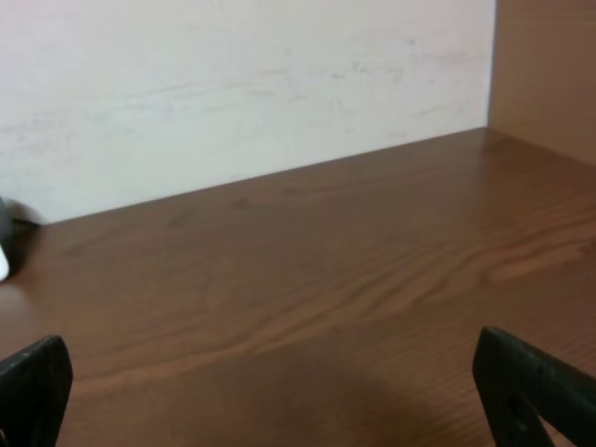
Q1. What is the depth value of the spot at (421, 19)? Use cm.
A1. The camera is separated from the spot at (421, 19) by 58.6 cm.

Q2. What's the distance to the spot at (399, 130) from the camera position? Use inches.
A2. Relative to the camera, the spot at (399, 130) sits at a depth of 25.8 in.

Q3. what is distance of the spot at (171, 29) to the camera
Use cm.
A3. The depth of the spot at (171, 29) is 49.5 cm.

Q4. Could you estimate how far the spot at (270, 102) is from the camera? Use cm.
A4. From where the picture was taken, the spot at (270, 102) is about 57.4 cm away.

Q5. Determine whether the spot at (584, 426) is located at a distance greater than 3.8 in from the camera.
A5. no

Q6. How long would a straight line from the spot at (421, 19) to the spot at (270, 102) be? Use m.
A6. The Euclidean distance from the spot at (421, 19) to the spot at (270, 102) measures 0.247 m.

